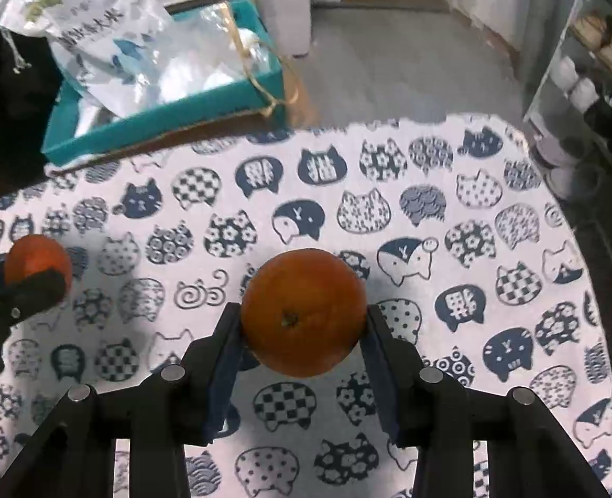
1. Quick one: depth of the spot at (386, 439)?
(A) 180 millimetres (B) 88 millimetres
(A)
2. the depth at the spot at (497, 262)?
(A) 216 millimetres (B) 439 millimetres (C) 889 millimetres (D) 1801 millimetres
(A)
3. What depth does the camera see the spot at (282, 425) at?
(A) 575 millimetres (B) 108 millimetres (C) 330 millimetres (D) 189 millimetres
(D)
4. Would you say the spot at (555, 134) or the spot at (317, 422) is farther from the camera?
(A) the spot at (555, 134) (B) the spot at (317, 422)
(A)
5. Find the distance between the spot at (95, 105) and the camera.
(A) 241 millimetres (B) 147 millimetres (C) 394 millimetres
(C)
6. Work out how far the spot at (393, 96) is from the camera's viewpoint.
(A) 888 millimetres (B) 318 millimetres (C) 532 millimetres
(A)
